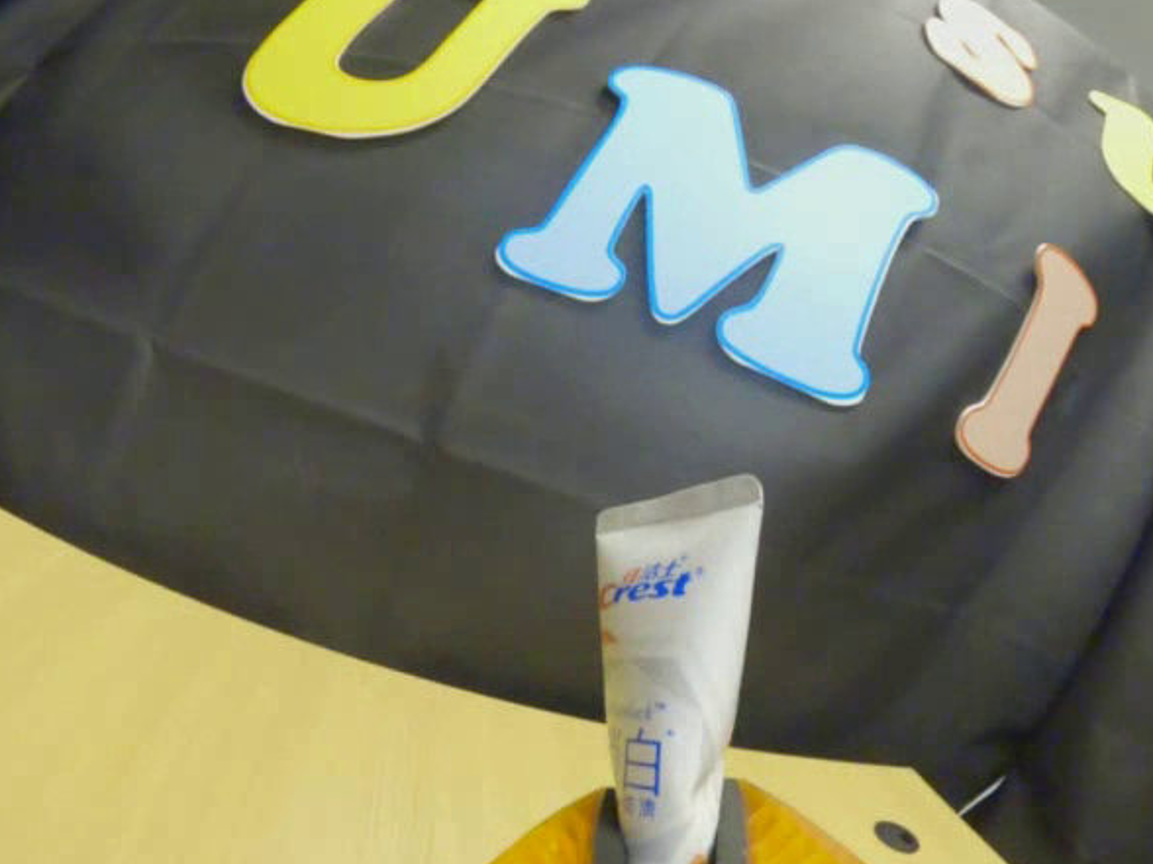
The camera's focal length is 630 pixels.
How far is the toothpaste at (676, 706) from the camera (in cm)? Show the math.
True size ~ 2.4 cm
Edge pixels: (605, 697), (735, 714)
Apparent size = sqrt((735 - 605)**2 + (714 - 697)**2) = 131 px
Distance = focal length * true size / apparent size = 630 * 2.4 / 131 = 11.5 cm
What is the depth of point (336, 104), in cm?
43.7
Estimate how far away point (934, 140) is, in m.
0.594
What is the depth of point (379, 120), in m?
0.462
